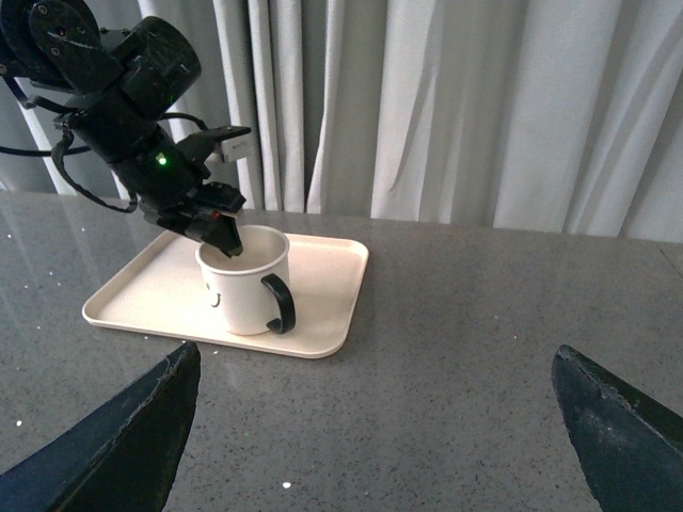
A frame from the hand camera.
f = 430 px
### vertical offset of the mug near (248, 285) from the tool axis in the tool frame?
down 153 millimetres

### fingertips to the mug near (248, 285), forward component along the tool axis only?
~263 millimetres

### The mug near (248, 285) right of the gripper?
no

